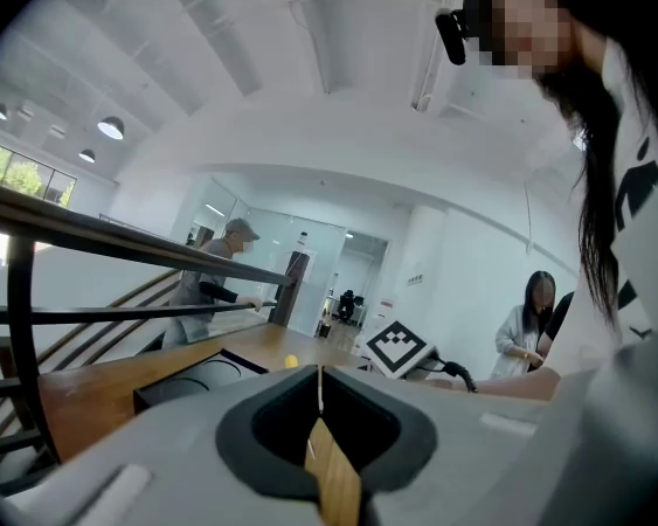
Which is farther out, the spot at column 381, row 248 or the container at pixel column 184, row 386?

The spot at column 381, row 248

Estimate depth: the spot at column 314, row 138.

1.88 metres

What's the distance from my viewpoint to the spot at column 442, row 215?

1.78 metres

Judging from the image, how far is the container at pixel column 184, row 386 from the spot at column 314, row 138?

2.38 metres

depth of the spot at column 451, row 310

1.41 metres

